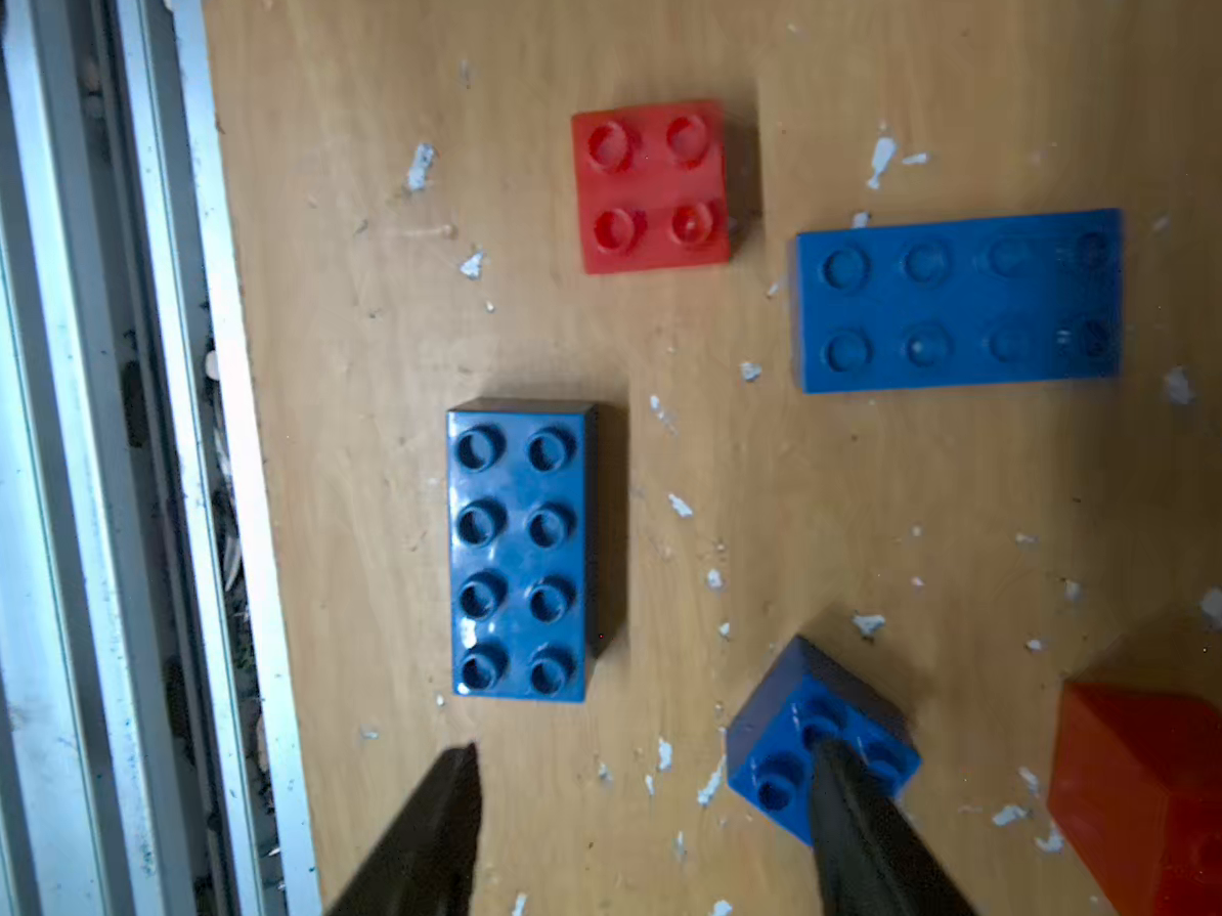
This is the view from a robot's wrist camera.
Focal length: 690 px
The blue oblong lego brick at (945, 304) length, in mm?

64

